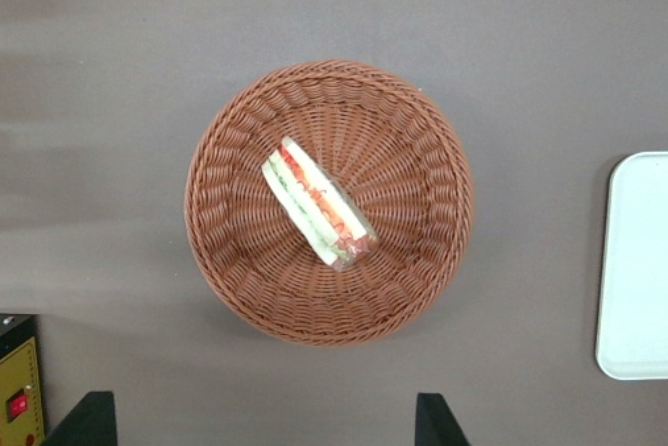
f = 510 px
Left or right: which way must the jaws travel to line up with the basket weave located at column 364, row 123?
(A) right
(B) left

(A) right

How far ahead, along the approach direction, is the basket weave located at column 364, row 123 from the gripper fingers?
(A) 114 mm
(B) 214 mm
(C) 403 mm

(C) 403 mm

